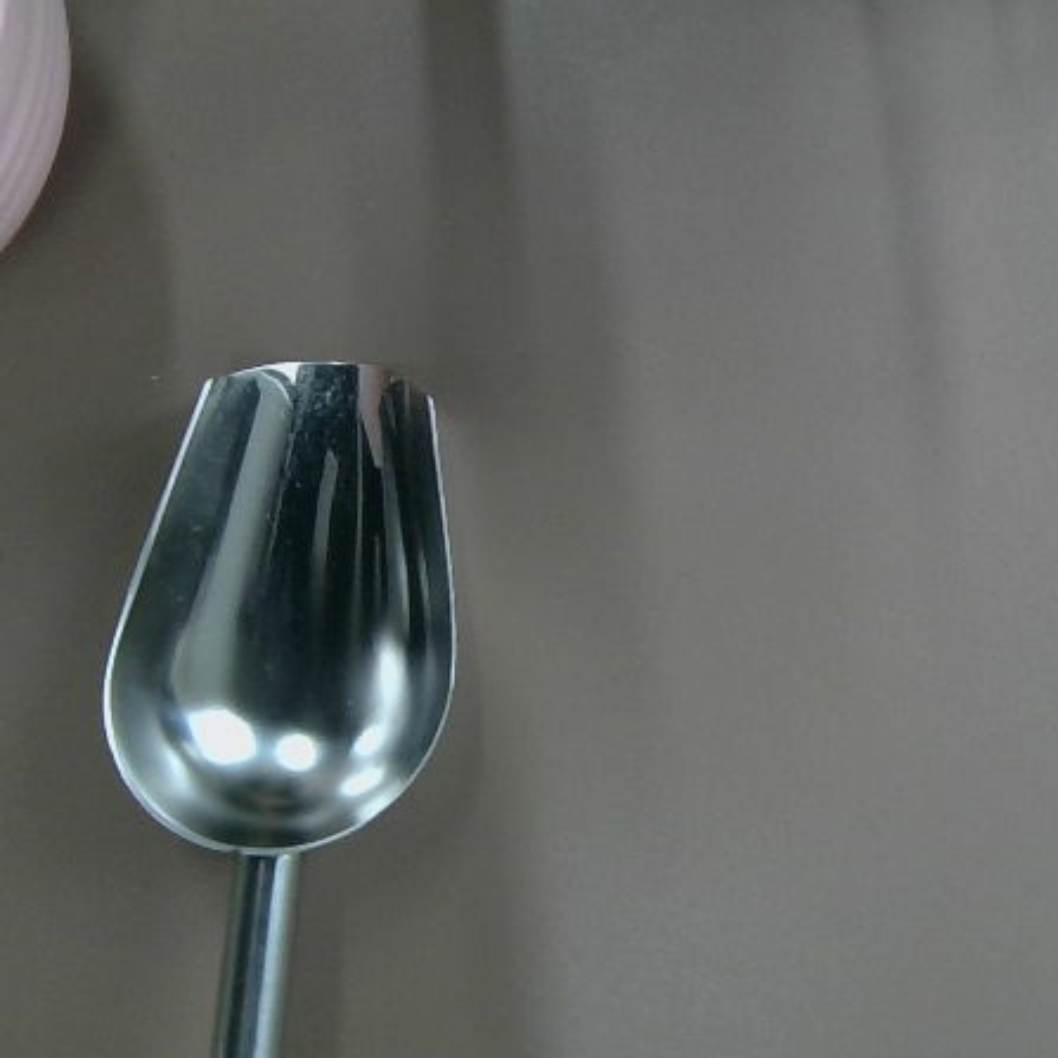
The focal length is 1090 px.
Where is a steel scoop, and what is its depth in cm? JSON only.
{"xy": [280, 656], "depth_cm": 31.3}
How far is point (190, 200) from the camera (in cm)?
36.1
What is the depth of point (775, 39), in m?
0.37
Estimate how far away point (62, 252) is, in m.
0.36
